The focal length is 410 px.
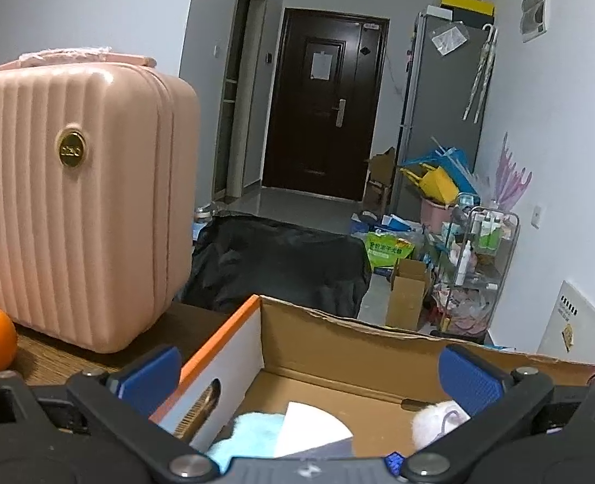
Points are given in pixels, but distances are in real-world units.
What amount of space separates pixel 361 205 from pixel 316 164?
69.3 centimetres

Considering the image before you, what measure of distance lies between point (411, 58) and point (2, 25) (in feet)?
10.88

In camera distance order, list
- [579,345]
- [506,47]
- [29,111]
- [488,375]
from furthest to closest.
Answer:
[506,47], [579,345], [29,111], [488,375]

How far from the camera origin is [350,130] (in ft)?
14.39

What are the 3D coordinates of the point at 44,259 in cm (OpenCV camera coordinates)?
(-19.9, 1.3, 27.5)

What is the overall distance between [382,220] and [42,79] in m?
2.75

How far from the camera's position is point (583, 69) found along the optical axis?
111.8 cm

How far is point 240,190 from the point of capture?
156.08 inches

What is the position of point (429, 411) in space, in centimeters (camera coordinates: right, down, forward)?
(8.7, 11.3, 24.4)

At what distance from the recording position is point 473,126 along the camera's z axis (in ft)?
8.30

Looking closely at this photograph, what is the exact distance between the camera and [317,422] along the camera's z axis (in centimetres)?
20.0

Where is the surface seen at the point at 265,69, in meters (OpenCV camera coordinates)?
(-0.344, -1.815, 4.018)

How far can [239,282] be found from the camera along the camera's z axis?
1136mm

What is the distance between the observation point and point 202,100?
2785mm

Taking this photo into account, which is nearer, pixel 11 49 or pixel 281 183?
pixel 11 49

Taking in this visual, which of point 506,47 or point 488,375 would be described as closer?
point 488,375

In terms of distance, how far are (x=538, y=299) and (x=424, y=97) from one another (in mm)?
1685

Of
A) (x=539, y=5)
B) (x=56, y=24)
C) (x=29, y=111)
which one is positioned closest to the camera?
(x=29, y=111)

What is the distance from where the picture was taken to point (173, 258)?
1.154 ft

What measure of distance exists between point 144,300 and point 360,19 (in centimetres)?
451.1

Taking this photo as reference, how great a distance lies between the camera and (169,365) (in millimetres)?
128

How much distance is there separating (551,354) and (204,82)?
2.69 metres

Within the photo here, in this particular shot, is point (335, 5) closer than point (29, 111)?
No
